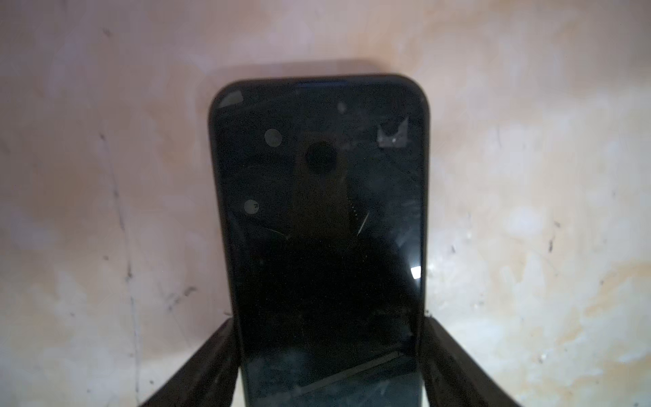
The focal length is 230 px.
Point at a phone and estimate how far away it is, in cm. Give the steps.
Position in the image: (319, 144)
Edge pixels: (223, 240), (425, 240)
Span in the image = 425 − 223 = 202 px
Physical span ≈ 7.3 cm
Distance = focal length × physical span ÷ span in the image = 230 × 7.3 ÷ 202 = 8.3 cm
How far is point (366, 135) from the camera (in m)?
0.078
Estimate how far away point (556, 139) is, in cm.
9.3
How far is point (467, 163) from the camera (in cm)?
9.4
